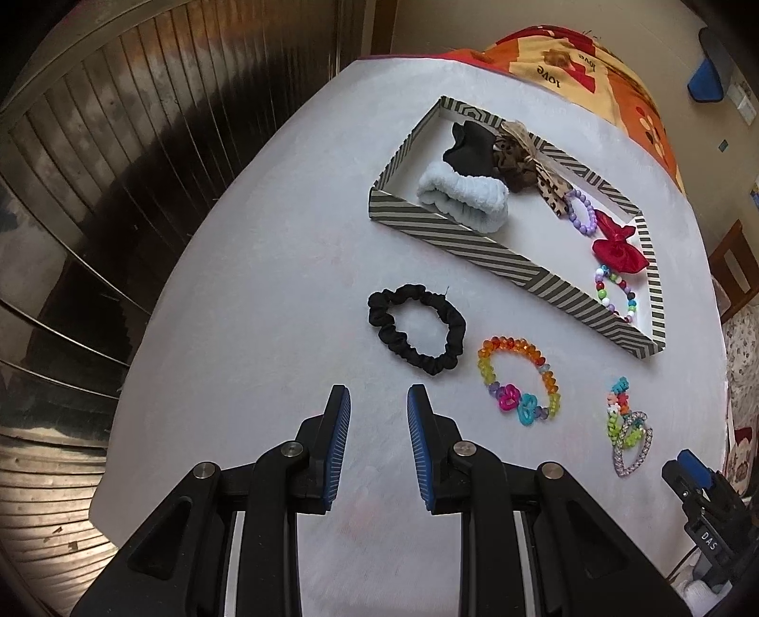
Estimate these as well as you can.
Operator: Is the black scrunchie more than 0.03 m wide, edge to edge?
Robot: yes
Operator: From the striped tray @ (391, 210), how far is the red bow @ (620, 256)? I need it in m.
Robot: around 0.27 m
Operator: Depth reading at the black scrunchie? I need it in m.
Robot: around 0.20 m
